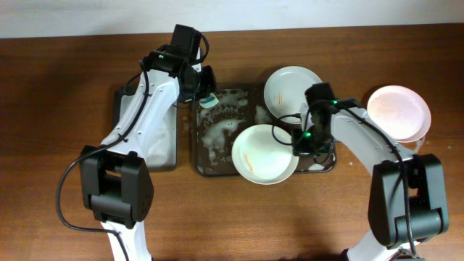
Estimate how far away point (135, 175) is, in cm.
46.9
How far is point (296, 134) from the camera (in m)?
0.818
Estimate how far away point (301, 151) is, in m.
0.803
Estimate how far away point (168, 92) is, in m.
0.577
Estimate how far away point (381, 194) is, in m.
0.470
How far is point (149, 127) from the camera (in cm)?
53.1
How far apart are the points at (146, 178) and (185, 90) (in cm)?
28.5
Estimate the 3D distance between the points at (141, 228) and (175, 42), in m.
0.364
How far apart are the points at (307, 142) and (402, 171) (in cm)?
31.6
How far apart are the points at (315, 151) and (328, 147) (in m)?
0.036
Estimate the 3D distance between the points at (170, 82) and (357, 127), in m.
0.335
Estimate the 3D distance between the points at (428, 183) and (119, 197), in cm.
45.1
